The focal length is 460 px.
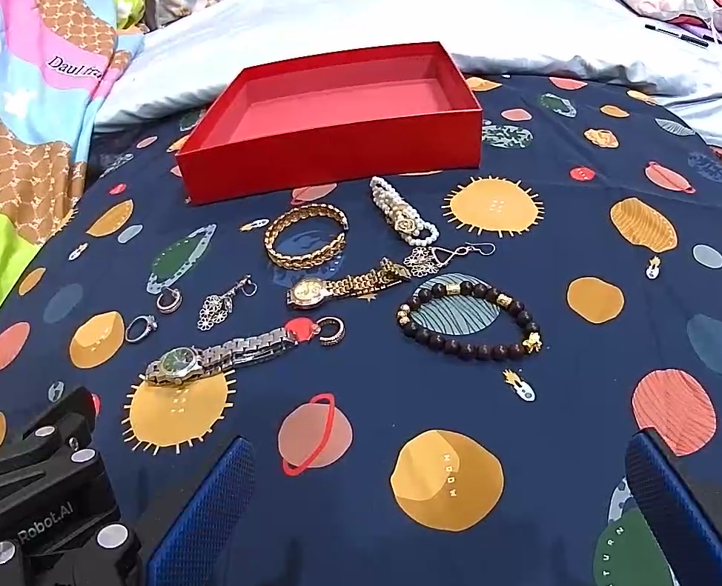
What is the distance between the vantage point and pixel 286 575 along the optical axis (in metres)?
0.158

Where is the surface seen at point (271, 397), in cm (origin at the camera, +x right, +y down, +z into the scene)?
(-4.5, 5.1, 22.3)

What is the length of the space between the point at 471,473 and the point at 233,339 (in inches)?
5.84

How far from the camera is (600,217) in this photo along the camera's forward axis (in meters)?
0.285

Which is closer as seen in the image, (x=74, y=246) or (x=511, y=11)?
(x=74, y=246)

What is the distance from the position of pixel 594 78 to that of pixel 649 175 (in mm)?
256

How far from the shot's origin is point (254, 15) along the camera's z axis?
87.7cm

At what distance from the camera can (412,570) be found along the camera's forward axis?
0.501 ft

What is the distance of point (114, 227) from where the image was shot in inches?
14.63

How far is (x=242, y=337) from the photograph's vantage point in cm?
25.4

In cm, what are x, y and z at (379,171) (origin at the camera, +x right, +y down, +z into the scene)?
(1.2, -9.4, 34.8)

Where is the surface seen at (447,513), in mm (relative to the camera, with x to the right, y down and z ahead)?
(32, 88, 167)

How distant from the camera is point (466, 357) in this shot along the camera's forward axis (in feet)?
0.721

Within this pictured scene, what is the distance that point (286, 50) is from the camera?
583 mm

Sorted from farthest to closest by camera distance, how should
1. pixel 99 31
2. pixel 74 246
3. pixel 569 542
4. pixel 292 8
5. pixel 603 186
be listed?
pixel 292 8, pixel 99 31, pixel 74 246, pixel 603 186, pixel 569 542

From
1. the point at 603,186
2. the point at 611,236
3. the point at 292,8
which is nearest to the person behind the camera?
the point at 611,236

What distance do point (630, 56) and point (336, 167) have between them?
18.31 inches

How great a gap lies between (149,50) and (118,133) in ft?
1.281

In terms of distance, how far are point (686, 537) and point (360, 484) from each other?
0.457 ft

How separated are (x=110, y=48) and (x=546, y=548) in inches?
36.15

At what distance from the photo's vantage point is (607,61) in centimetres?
48.0

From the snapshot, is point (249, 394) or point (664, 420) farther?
point (249, 394)

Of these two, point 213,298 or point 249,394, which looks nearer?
point 249,394
